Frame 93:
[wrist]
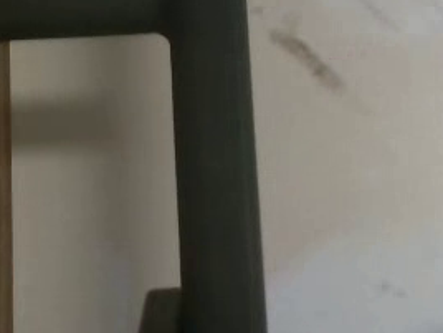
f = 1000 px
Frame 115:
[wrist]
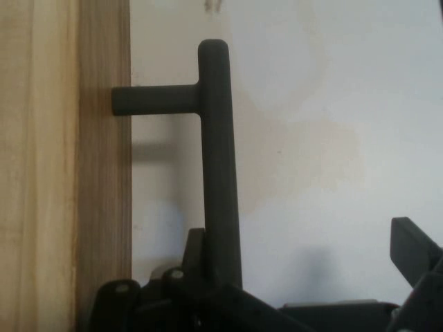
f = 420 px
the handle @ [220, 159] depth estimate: 167 millimeters
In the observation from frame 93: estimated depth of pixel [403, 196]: 252 millimeters
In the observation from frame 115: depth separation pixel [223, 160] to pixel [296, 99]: 107 millimeters
